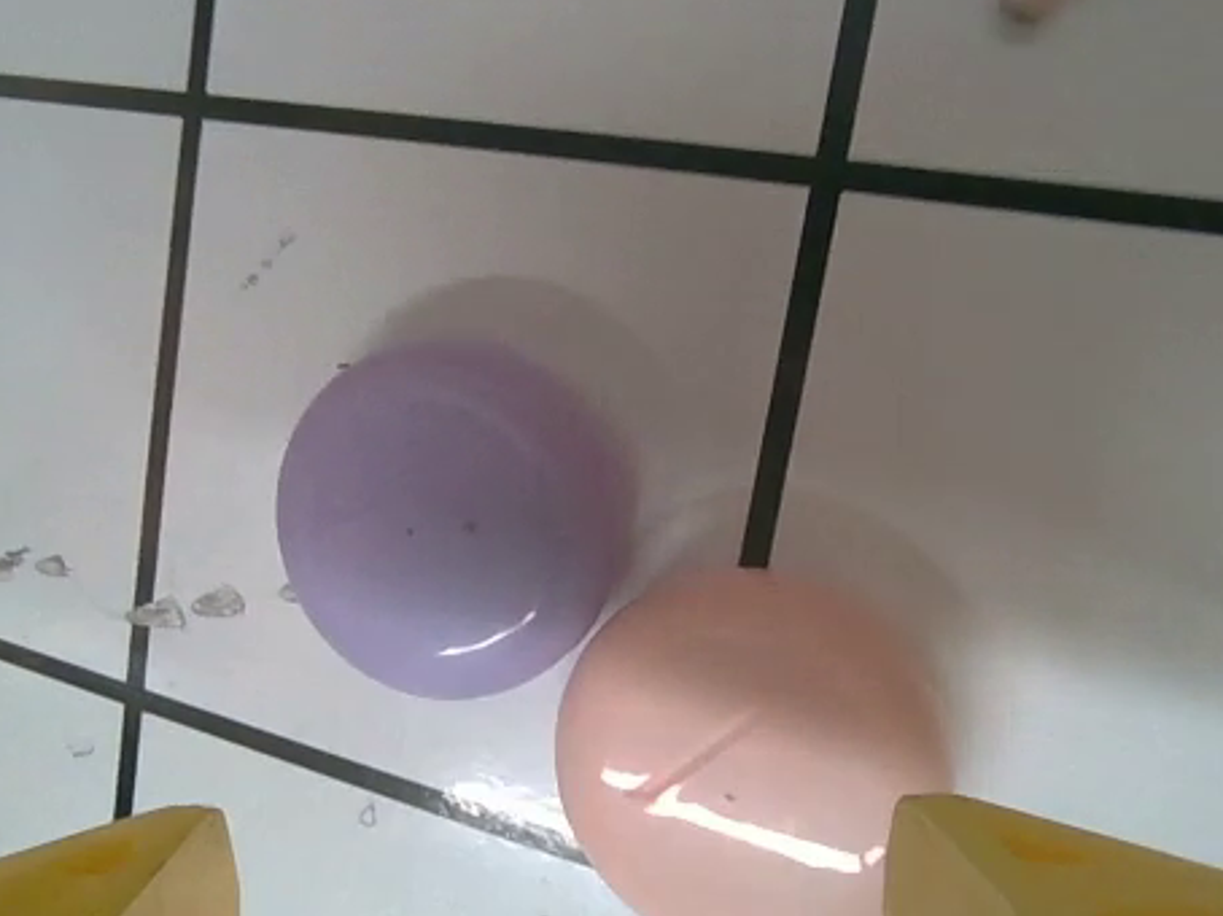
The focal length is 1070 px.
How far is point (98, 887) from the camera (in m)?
0.07
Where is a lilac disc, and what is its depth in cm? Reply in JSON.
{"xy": [456, 491], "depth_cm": 13.7}
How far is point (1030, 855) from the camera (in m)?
0.08
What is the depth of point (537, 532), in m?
0.14
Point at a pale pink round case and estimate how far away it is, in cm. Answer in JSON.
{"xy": [747, 720], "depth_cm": 13.2}
